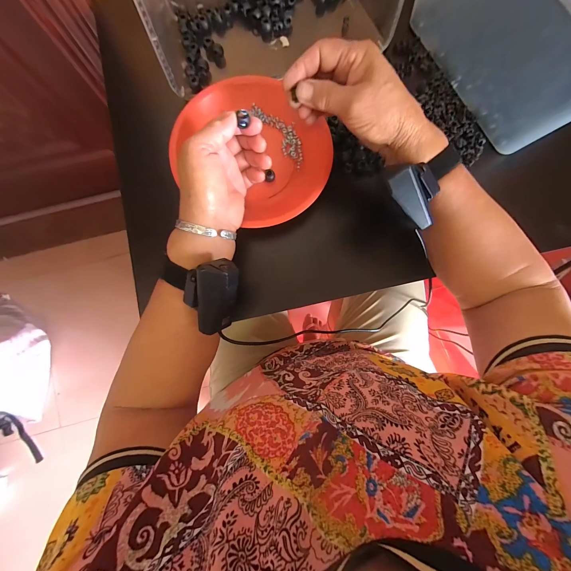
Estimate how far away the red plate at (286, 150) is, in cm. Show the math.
Edges: (168, 151), (333, 151)
True size ≈ 21.1 cm
Size in the image = 333 − 168 = 165 px
Focal length ≈ 260 px
Depth = focal length × true size / size in the image = 260 × 21.1 / 165 = 33.2 cm
